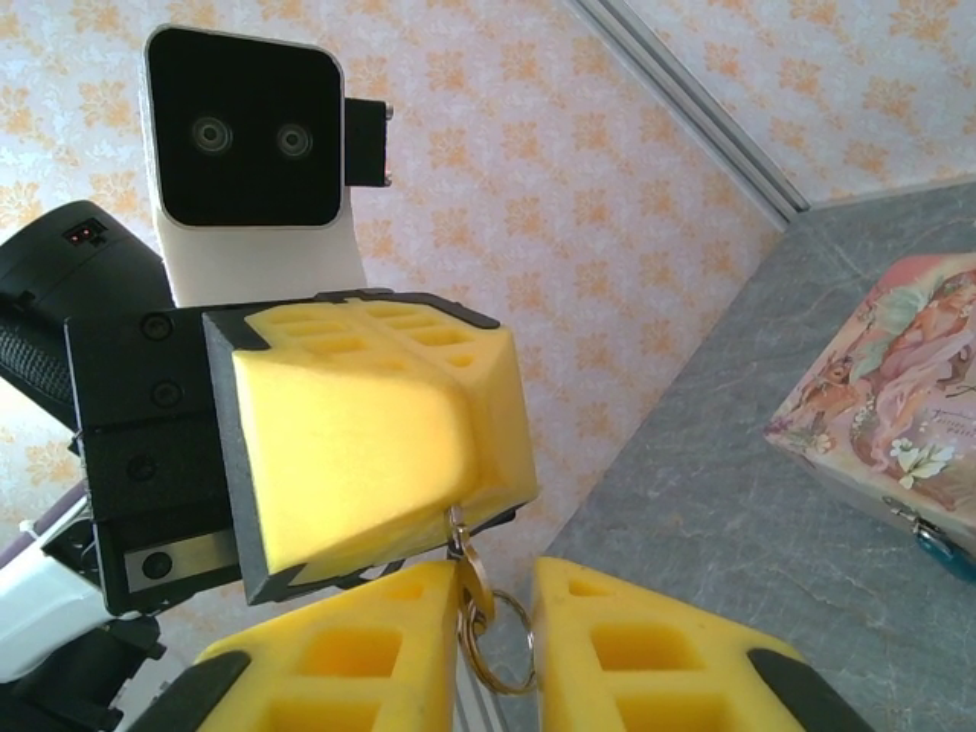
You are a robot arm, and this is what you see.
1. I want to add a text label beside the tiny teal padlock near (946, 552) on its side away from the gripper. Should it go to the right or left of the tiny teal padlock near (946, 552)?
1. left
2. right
2
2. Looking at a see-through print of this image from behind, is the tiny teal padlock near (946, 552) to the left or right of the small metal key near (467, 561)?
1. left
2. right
1
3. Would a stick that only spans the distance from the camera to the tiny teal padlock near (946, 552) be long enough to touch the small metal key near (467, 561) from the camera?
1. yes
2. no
1
